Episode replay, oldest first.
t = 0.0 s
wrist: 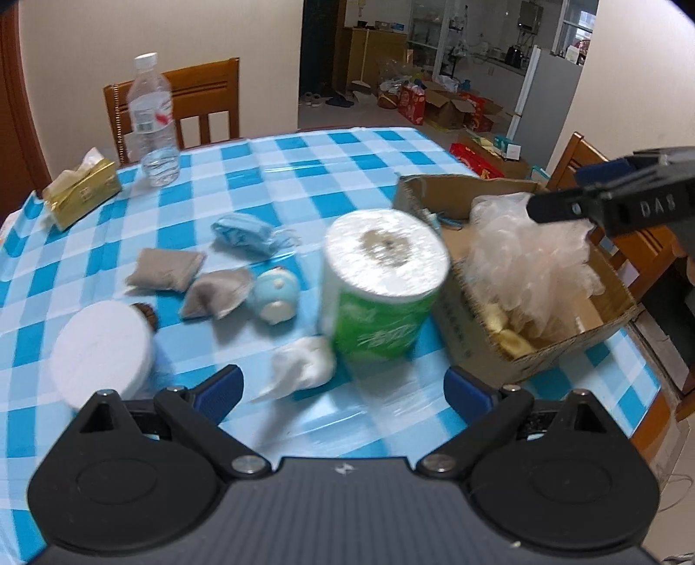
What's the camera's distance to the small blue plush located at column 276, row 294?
Approximately 0.273 metres
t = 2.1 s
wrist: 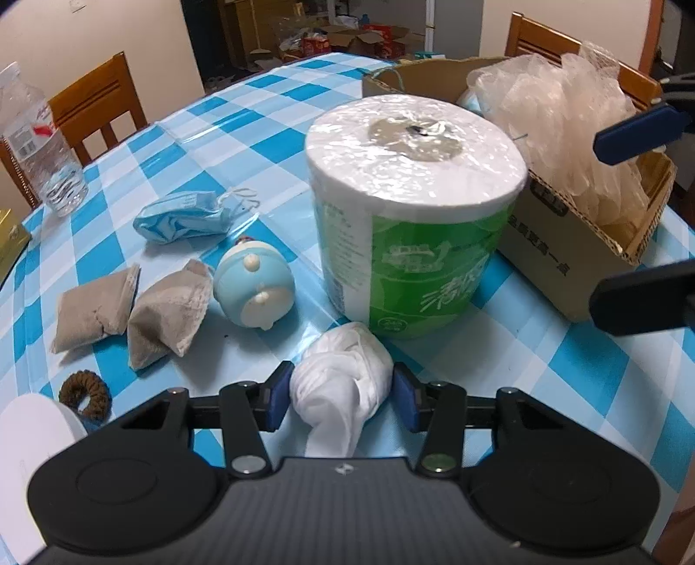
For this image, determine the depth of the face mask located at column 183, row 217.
Approximately 0.212 metres
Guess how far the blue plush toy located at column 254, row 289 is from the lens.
Approximately 0.156 metres
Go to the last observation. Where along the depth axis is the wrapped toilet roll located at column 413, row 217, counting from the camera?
Approximately 0.104 metres
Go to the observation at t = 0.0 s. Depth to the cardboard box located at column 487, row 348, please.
Approximately 0.231 metres
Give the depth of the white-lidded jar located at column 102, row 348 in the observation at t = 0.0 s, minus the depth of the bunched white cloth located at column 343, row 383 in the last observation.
0.070 metres
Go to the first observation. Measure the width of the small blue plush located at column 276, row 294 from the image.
Approximately 0.042 metres
